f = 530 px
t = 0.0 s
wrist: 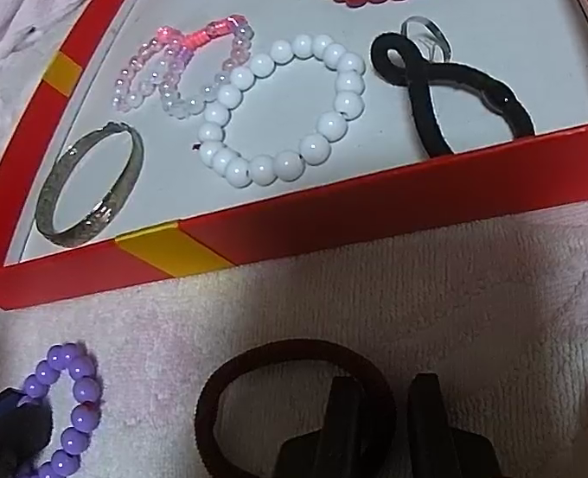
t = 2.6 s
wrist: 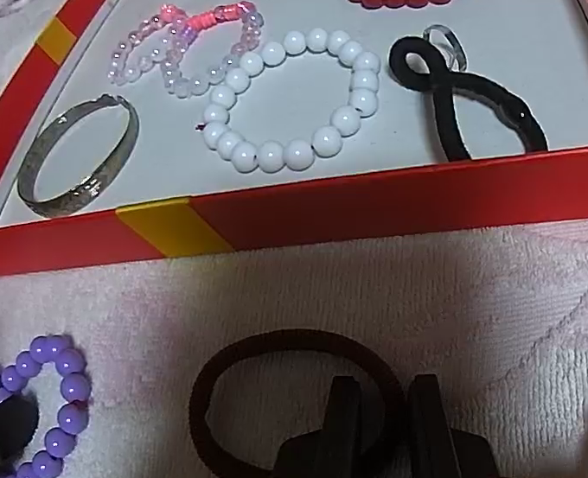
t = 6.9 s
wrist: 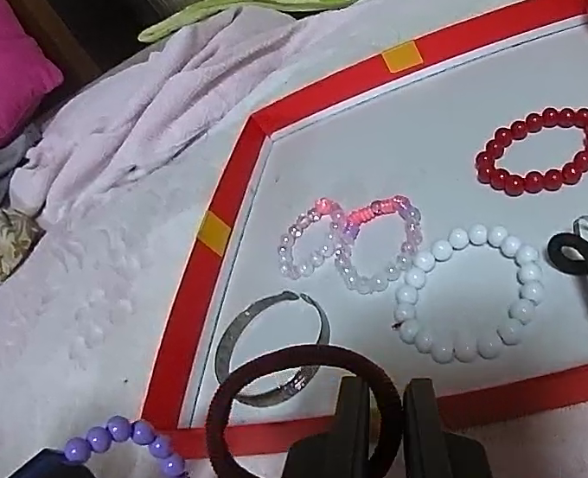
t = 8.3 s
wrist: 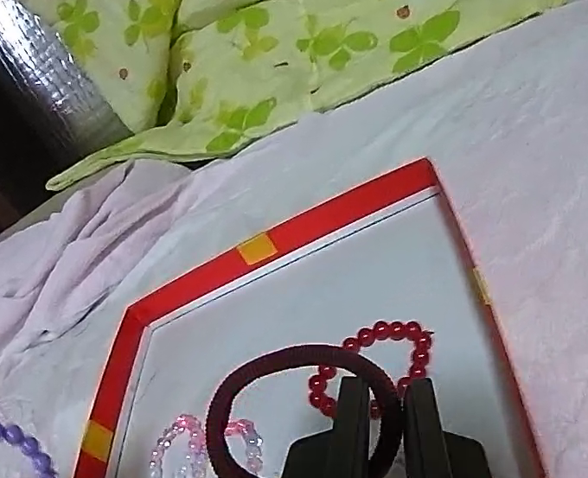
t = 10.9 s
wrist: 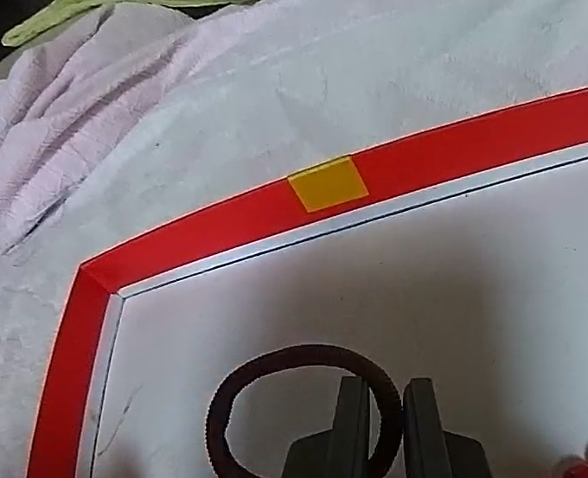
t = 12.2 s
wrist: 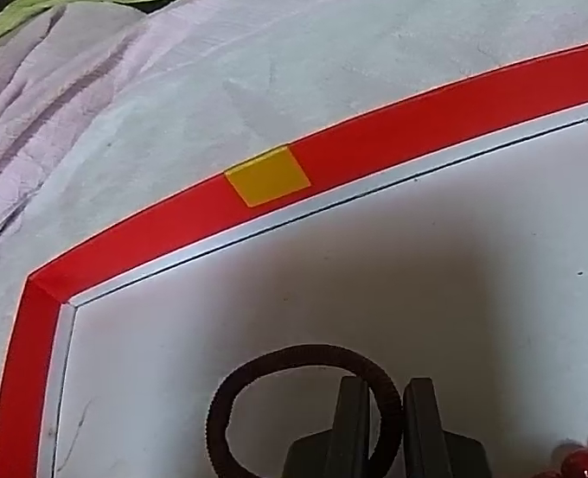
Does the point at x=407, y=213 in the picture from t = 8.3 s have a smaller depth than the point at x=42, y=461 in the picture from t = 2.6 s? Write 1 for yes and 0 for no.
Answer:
0
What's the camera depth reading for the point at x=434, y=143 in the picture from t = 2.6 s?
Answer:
15.7 cm.
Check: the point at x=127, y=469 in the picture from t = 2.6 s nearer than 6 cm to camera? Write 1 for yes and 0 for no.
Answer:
0
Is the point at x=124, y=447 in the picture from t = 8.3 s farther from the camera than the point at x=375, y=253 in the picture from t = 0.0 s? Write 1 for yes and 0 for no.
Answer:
1
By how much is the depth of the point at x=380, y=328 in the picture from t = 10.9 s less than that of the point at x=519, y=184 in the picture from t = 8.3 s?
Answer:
15.0 cm.
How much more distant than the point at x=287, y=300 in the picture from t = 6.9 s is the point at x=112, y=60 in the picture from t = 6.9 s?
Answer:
75.2 cm.
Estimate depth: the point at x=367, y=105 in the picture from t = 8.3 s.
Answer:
55.0 cm.
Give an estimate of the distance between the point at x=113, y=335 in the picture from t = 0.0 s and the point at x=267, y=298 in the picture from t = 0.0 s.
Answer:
6.5 cm.
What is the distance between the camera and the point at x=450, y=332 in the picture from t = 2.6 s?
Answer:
12.7 cm.
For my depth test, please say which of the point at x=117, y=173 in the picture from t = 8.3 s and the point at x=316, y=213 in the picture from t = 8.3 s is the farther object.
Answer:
The point at x=117, y=173 in the picture from t = 8.3 s.
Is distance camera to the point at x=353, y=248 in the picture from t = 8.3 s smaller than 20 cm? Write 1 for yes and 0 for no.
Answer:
0
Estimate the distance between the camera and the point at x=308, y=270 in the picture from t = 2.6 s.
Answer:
15.0 cm.
